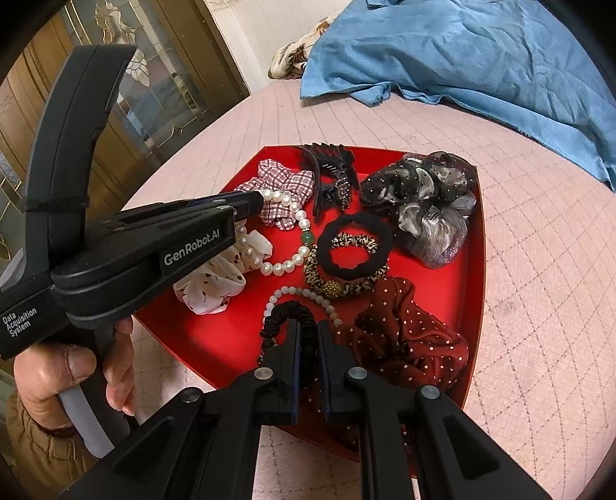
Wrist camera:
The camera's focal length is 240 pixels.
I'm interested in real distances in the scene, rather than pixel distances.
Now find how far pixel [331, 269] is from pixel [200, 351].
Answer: roughly 0.118 m
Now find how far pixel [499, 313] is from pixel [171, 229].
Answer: roughly 0.198 m
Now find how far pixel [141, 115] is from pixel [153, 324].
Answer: roughly 0.896 m
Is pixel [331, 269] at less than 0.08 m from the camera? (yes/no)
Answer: no
